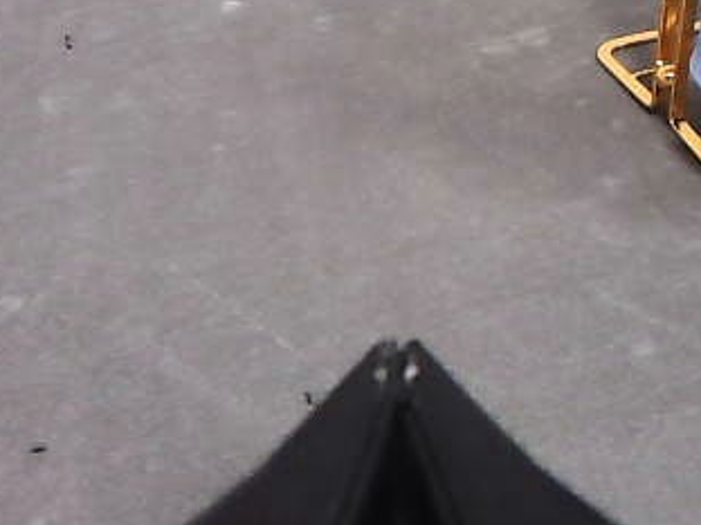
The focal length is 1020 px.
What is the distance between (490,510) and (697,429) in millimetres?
192

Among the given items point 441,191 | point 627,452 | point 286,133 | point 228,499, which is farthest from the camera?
point 286,133

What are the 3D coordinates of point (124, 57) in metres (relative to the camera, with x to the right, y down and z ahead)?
(-0.098, -0.090, 0.444)

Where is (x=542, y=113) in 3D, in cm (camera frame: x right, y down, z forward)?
(7.3, -5.7, 38.2)

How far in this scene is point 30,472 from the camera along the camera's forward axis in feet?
0.902

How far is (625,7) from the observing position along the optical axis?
0.442 m

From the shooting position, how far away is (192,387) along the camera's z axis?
0.292 meters

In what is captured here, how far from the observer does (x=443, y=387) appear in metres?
0.117

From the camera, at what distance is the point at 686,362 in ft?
0.923

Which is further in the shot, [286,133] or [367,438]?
[286,133]

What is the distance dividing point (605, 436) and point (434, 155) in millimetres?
136

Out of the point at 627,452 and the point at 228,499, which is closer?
the point at 228,499

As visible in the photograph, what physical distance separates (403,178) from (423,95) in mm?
56

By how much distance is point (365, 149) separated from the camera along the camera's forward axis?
0.373 m

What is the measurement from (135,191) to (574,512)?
0.972 ft

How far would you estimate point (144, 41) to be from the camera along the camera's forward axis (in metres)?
0.454

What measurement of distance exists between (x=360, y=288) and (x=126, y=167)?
0.113 m

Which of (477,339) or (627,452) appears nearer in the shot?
(627,452)

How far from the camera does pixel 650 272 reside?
1.015 ft

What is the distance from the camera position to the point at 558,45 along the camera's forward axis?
1.379 feet

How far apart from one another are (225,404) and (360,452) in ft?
0.620

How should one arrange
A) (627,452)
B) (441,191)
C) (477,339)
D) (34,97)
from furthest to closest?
(34,97) → (441,191) → (477,339) → (627,452)

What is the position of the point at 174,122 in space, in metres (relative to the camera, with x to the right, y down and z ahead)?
(-0.069, -0.055, 0.399)
